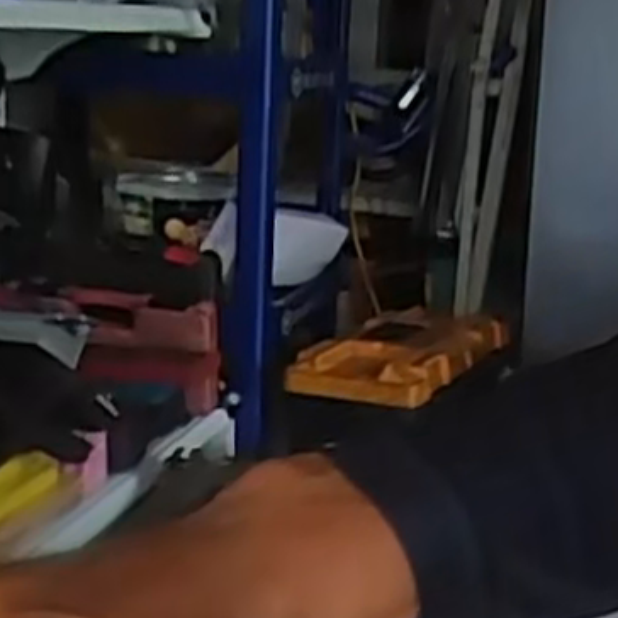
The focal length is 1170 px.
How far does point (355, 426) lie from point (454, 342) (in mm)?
236

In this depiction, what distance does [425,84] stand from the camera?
2.15m

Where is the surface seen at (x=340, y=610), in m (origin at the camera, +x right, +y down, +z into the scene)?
(0.008, 0.072, 0.278)

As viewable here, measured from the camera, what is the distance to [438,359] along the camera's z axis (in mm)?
1608

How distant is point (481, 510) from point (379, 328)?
1.50 m

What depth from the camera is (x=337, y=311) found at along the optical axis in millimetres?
2140

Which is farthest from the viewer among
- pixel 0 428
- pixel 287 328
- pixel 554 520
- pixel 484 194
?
pixel 484 194

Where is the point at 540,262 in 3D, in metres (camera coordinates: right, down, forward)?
(0.461, -0.093, 2.307)

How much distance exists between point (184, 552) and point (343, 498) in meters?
0.04

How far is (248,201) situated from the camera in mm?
1681

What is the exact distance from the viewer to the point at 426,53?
243.5 cm

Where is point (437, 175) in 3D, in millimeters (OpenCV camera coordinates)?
(221, -229, 2012)

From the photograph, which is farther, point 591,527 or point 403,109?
point 403,109

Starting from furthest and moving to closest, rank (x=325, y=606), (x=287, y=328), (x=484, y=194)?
1. (x=484, y=194)
2. (x=287, y=328)
3. (x=325, y=606)

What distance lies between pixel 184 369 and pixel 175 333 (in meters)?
0.13

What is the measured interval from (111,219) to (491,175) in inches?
26.53

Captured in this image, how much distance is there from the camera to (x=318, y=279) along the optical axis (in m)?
1.96

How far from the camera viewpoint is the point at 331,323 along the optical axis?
2.15 meters

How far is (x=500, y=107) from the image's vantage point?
2092 mm

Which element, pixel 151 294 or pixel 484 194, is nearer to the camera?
pixel 151 294

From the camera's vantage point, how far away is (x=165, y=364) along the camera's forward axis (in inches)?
56.12

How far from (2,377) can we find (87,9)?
17.14 inches

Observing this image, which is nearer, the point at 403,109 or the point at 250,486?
the point at 250,486
